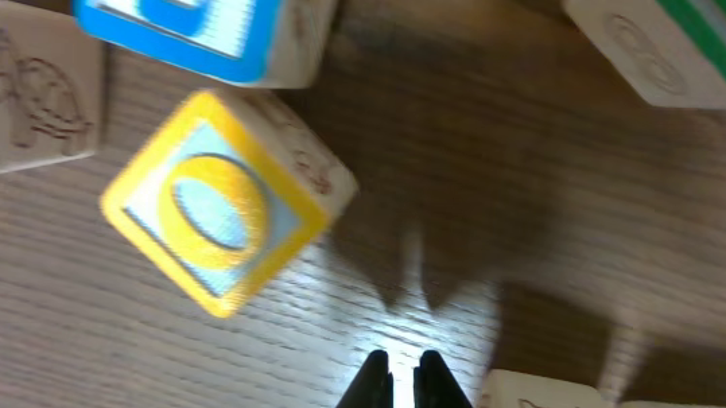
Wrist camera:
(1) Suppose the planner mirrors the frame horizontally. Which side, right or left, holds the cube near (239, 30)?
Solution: right
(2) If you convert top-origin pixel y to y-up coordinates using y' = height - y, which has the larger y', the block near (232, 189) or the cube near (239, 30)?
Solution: the cube
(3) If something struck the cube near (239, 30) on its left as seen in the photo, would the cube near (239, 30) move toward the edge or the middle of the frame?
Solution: the middle
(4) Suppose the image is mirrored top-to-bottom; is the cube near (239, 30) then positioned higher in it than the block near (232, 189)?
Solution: no
